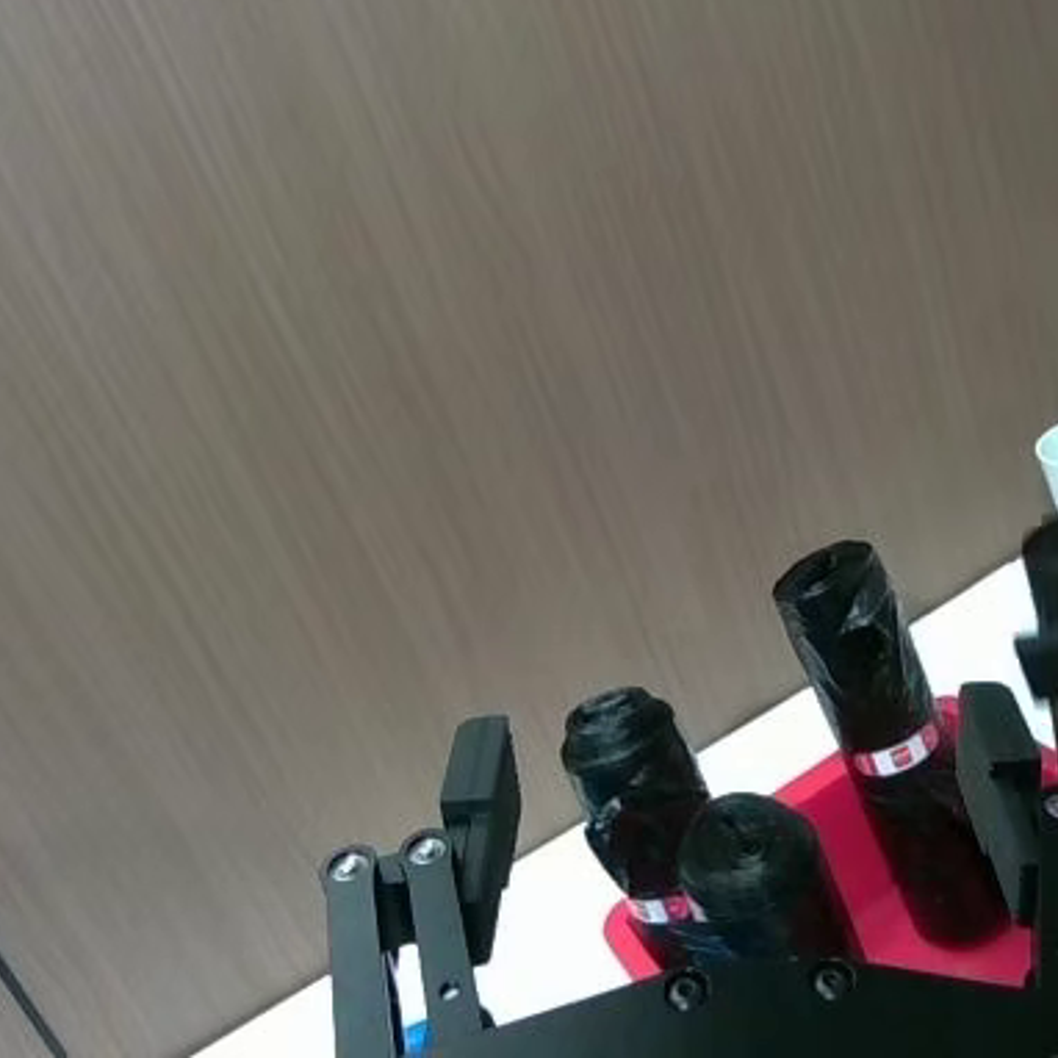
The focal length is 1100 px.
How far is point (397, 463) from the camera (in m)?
0.518
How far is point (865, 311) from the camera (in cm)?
62.2
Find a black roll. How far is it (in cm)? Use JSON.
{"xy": [757, 879], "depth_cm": 27.2}
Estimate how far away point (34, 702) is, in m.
0.461
